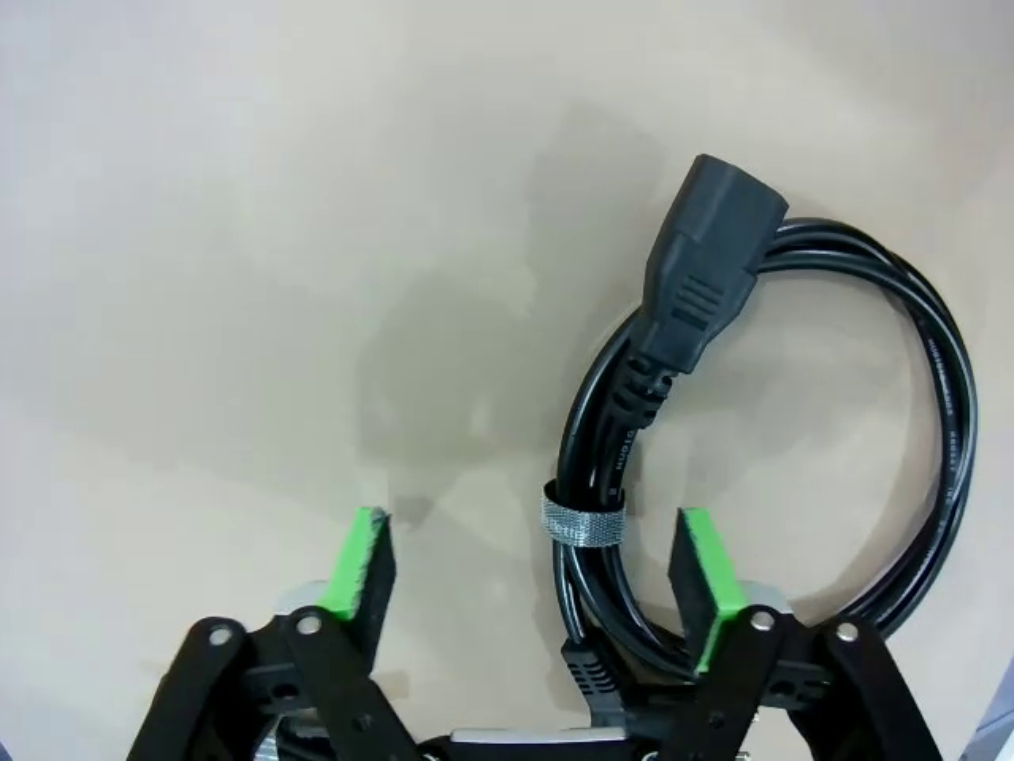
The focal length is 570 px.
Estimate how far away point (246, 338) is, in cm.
14.8
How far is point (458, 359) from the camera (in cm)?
14.9
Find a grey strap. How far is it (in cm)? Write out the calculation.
Location: (572, 527)
Edges: (542, 517), (623, 531)
Apparent span = sqrt((623 - 542)^2 + (531 - 517)^2) = 82 px
Actual span ≈ 2.1 cm
Depth = focal length * actual span / apparent span = 570 * 2.1 / 82 = 14.6 cm
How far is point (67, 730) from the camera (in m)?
0.195
